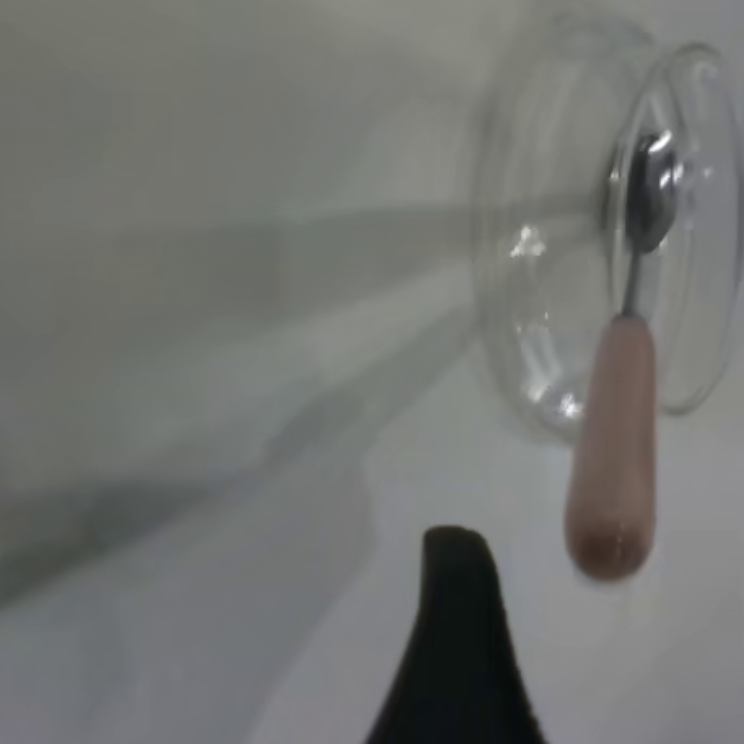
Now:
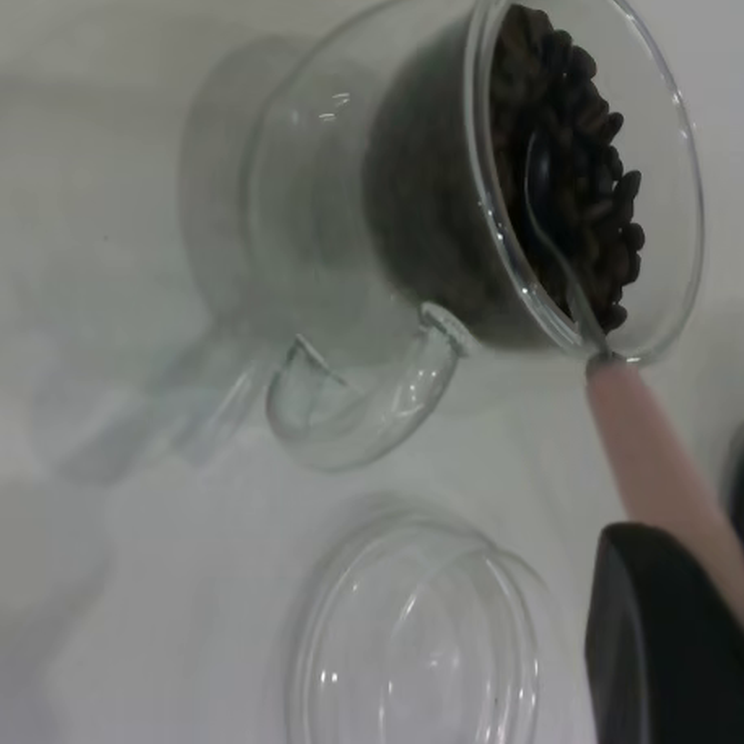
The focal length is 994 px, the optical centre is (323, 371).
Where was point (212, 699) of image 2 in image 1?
[408, 186]
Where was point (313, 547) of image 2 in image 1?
[505, 36]
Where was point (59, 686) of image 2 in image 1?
[264, 106]
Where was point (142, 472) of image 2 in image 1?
out of view
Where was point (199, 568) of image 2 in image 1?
[402, 12]
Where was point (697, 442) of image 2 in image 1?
out of view
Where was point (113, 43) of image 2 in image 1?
out of view
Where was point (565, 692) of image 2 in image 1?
[685, 292]
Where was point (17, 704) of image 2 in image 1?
[220, 111]
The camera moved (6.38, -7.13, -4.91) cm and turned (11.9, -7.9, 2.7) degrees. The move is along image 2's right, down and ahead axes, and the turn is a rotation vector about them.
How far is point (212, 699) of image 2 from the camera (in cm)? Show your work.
In image 1: (408, 186)
Lens distortion: small
Corrected for the turn = (408, 186) rotated by (-11.9, 7.9, -2.7) degrees = (542, 386)
Shift in x = 542 - 212 = 330 px
Pixels from centre = 542 - 323 = 219 px
Depth = (focal length * move right - pixels from centre * move ahead) / shift = (994 * 6.38 - 219 * (-4.91)) / 330 = (6341.72 - (-1075.29)) / 330 = 7417.01 / 330 = 22.5 cm
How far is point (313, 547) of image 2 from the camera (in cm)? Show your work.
In image 1: (505, 36)
Lens distortion: small
Corrected for the turn = (505, 36) rotated by (-11.9, 7.9, -2.7) degrees = (628, 236)
Shift in x = 628 - 313 = 315 px
Pixels from centre = 628 - 323 = 305 px
Depth = (focal length * move right - pixels from centre * move ahead) / shift = (994 * 6.38 - 305 * (-4.91)) / 315 = (6341.72 - (-1497.55)) / 315 = 7839.27 / 315 = 24.9 cm
